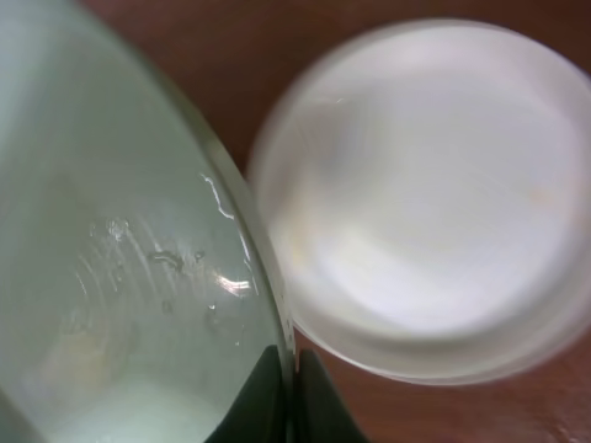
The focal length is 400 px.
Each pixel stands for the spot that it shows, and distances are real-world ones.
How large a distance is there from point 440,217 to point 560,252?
0.190ft

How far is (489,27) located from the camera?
0.206 metres

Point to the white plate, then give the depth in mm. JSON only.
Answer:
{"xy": [447, 197], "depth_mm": 219}

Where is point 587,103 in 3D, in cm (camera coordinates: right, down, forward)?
(14.1, -5.7, 19.2)

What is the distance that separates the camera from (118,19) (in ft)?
1.166

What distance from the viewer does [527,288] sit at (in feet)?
0.643

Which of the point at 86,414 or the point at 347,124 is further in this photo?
the point at 347,124

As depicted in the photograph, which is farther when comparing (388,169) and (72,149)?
(388,169)

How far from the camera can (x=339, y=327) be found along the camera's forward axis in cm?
23.0

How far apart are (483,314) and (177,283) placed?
0.525 feet

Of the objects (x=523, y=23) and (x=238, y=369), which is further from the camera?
(x=523, y=23)

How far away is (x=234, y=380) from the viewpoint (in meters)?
0.111

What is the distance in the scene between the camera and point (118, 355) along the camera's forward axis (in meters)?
0.126

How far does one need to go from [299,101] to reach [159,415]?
0.661 ft

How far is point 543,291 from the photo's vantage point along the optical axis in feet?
0.625

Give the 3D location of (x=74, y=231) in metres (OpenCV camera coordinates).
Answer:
(-0.069, 0.003, 0.123)

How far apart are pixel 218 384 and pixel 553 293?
0.162m

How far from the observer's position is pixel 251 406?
0.065m
